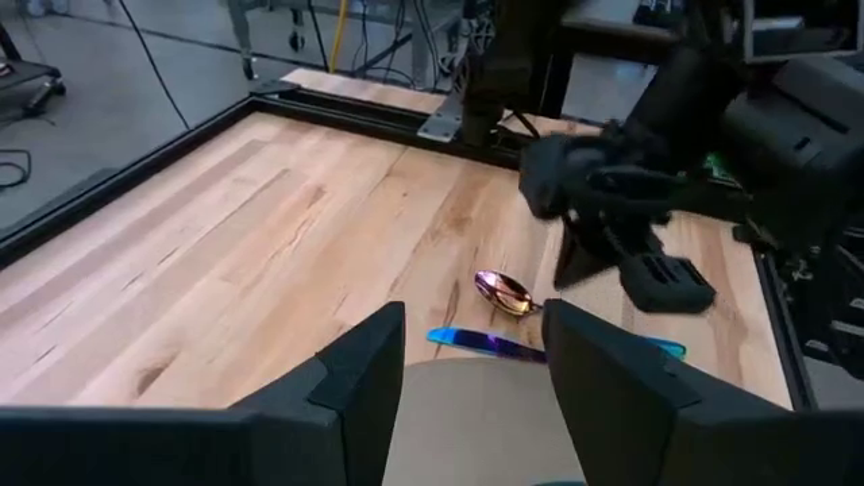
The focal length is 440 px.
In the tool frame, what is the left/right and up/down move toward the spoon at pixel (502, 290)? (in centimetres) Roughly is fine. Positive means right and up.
5, -13
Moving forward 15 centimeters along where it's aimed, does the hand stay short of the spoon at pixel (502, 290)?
yes
